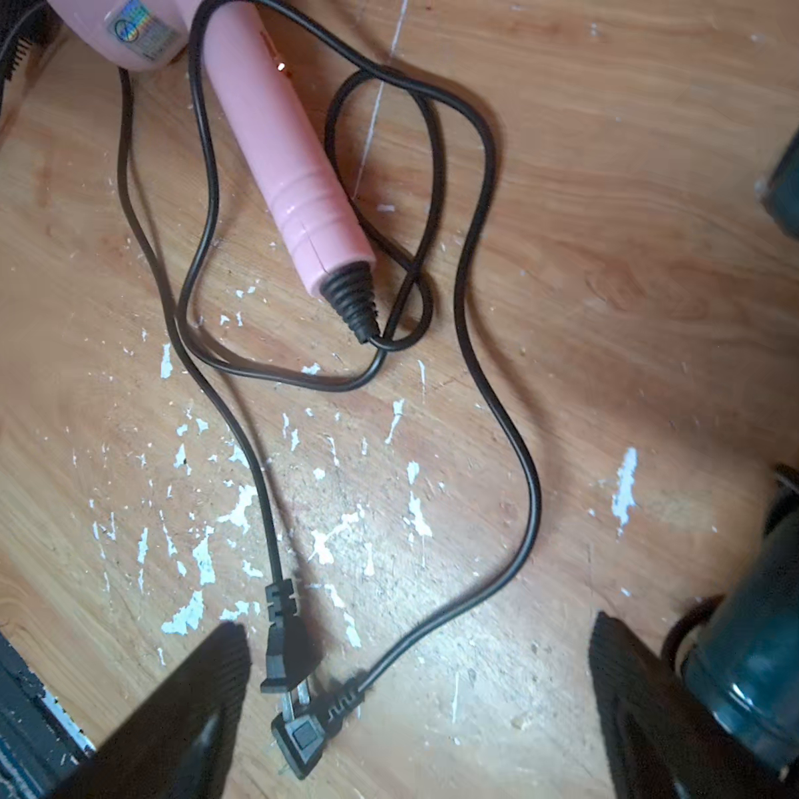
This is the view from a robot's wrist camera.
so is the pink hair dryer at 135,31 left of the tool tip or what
yes
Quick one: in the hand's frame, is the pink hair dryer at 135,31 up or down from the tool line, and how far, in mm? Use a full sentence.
The TCP, moving up or down in the end effector's frame to center on the pink hair dryer at 135,31, needs to go 139 mm up.
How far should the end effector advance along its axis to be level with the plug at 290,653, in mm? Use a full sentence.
The approach depth from the fingertips to the plug at 290,653 is about 74 mm.
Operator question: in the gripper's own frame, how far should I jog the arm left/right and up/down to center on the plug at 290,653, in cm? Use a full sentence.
The alignment correction needed for the plug at 290,653 in the gripper's own frame is 6 cm to the left and 11 cm down.
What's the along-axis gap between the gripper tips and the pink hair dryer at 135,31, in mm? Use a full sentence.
In the pointing direction, the distance still to close between the jaws and the pink hair dryer at 135,31 is 217 mm.
